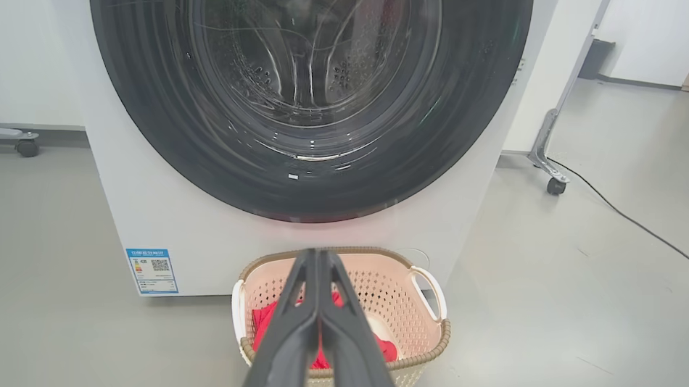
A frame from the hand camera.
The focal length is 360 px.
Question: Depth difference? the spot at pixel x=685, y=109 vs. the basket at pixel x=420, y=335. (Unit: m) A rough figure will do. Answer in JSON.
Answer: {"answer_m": 2.07}

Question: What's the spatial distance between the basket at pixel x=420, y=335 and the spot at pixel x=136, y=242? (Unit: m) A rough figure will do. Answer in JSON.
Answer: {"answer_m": 0.44}

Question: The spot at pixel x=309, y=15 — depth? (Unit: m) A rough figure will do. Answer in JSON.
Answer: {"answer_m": 0.42}

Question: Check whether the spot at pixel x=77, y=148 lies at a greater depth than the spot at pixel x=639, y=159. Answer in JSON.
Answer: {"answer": false}

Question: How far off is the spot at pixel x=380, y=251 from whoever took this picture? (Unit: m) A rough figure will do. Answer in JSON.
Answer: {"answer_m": 0.58}

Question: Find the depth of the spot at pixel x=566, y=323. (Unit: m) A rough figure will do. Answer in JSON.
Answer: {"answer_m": 0.70}

